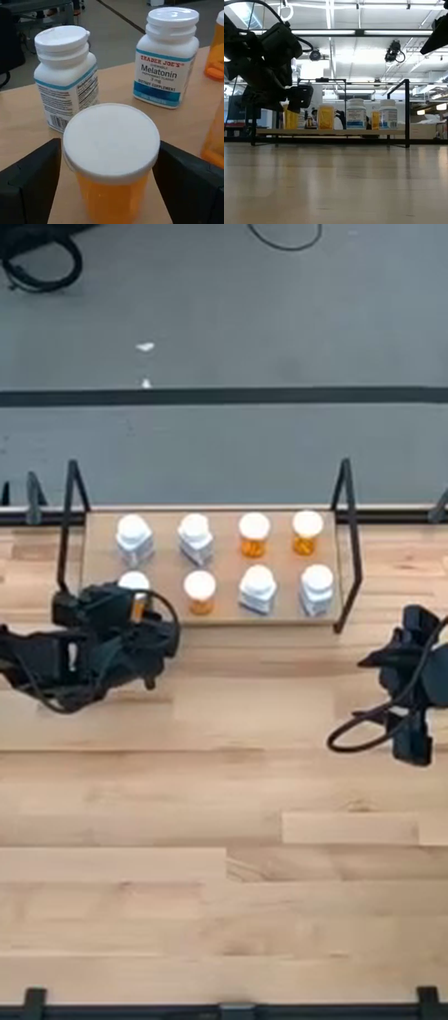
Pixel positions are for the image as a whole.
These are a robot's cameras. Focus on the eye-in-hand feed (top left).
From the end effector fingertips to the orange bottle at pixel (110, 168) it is 3 cm.
